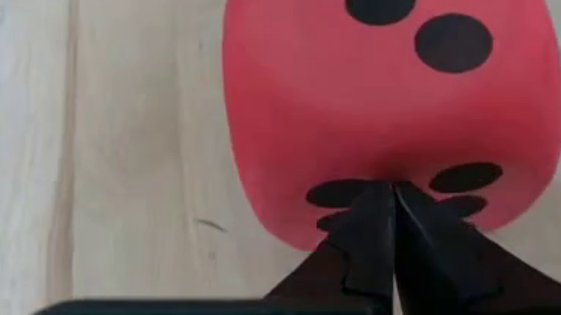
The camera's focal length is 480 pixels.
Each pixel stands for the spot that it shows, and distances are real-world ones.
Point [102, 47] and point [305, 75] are 16.1 cm apart.
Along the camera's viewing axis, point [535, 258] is 15.5 cm out.
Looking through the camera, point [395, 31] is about 9.9 cm away.
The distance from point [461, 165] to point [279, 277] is 9.2 cm.
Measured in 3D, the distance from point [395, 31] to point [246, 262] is 11.0 cm.
